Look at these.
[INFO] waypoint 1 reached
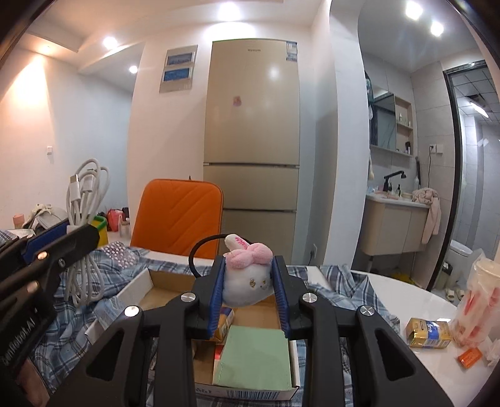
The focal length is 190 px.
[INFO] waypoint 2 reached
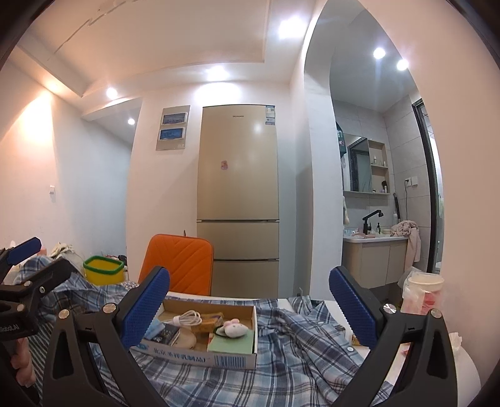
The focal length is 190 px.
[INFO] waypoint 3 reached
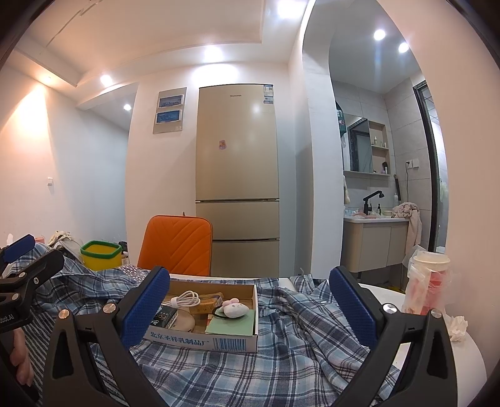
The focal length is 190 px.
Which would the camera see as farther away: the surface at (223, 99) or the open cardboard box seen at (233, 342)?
The surface at (223, 99), it's more distant.
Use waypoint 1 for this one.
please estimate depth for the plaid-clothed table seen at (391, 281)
Approximately 33.6 cm.
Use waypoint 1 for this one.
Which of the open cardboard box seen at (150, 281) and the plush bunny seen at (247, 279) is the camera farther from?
It would be the open cardboard box.
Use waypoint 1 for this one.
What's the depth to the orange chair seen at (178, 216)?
Its depth is about 53.2 cm.
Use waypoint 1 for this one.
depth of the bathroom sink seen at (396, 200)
I'd say 106.8 cm.
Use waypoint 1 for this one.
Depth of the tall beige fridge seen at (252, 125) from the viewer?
Around 96.1 cm.
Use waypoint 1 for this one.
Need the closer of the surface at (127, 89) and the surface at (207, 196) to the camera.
Going with the surface at (207, 196).
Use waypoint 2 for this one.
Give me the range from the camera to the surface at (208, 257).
63.0 cm or so.
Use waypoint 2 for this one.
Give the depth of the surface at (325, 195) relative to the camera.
129.4 cm from the camera.
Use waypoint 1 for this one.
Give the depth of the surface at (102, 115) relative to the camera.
The surface at (102, 115) sits about 209.2 cm away.
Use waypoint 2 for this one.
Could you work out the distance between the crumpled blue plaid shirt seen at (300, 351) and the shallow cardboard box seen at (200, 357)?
Roughly 17.9 cm in a straight line.
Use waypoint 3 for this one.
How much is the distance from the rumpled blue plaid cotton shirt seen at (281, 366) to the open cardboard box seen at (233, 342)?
Best guess: 8.2 cm.
